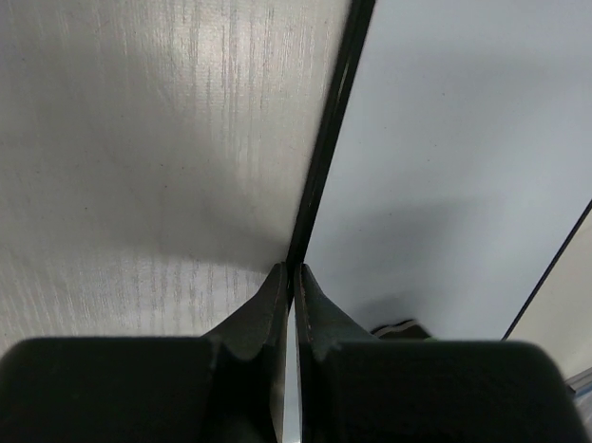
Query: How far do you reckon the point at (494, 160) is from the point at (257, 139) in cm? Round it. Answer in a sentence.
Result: The straight-line distance between the point at (494, 160) and the point at (257, 139) is 10 cm.
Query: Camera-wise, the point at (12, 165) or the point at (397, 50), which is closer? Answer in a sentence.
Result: In the comparison between the point at (12, 165) and the point at (397, 50), the closer to the camera is the point at (12, 165).
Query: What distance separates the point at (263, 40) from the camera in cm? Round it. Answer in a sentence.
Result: The z-distance from the camera to the point at (263, 40) is 10 cm.
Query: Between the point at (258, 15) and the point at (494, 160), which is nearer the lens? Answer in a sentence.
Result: Of the two, the point at (494, 160) and the point at (258, 15), the one nearest the camera is the point at (258, 15).
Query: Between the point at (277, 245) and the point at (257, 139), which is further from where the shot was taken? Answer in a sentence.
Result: Of the point at (257, 139) and the point at (277, 245), the camera is farther from the point at (277, 245).
